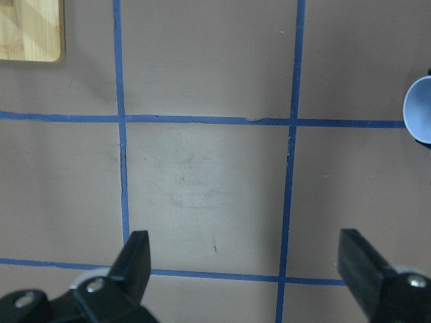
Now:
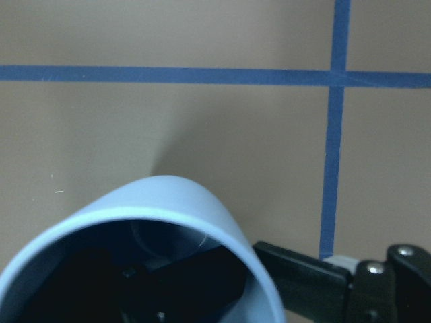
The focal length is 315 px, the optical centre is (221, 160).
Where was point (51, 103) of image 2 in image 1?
out of view
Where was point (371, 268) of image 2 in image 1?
on the gripper
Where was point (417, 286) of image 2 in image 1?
on the gripper
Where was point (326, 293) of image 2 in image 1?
on the gripper
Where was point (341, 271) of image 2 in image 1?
on the gripper
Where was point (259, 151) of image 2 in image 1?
out of view
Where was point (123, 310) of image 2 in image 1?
on the gripper
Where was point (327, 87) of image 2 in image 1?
out of view
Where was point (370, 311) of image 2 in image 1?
on the gripper
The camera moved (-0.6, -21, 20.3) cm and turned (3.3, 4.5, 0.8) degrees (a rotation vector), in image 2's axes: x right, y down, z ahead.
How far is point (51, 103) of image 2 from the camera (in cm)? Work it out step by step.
In image 1: out of view, so can't triangulate
Depth by eye ≈ 20.0 cm
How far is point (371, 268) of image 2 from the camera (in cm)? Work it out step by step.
In image 1: it moves with the camera, so can't triangulate
Depth by eye ≈ 10.6 cm
